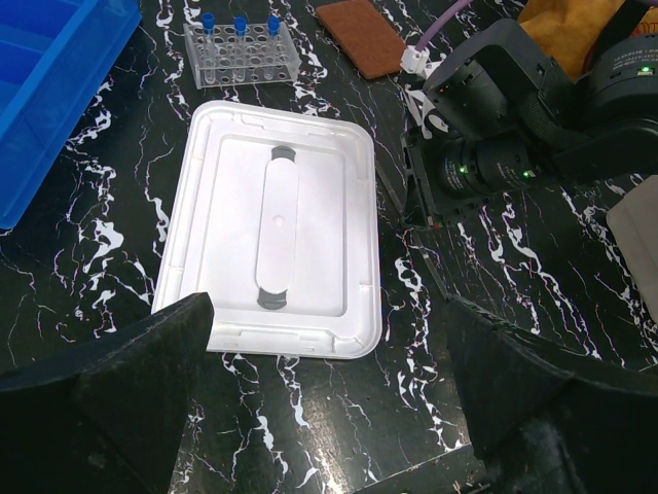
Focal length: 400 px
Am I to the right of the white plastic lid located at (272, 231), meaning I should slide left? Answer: yes
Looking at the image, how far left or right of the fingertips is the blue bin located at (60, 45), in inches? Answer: Looks like 10.1 inches to the left.
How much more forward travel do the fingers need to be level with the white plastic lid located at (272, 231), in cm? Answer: 21.6 centimetres forward.
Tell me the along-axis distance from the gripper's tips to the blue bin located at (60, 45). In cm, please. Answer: 31.0 centimetres forward.
